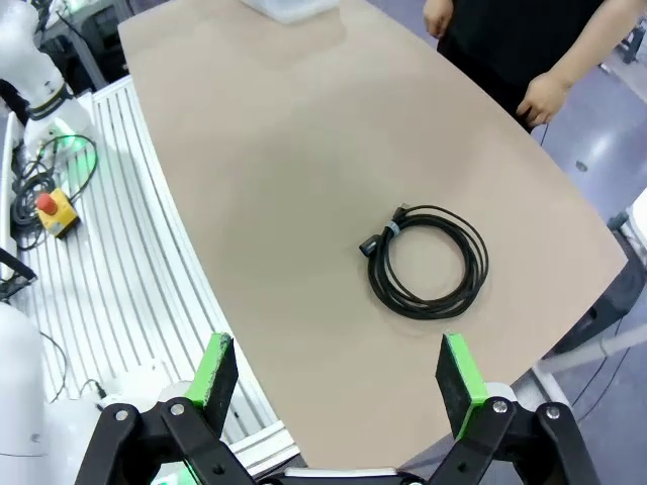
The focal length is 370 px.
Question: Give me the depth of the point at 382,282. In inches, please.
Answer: That's 17.6 in.

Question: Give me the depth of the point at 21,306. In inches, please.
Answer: That's 23.4 in.

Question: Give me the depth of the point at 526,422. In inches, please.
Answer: That's 3.4 in.

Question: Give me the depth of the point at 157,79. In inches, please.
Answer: That's 25.5 in.

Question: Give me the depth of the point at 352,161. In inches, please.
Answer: That's 21.4 in.

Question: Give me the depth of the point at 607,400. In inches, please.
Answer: That's 45.0 in.

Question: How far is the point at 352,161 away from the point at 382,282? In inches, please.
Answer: Roughly 8.0 in.

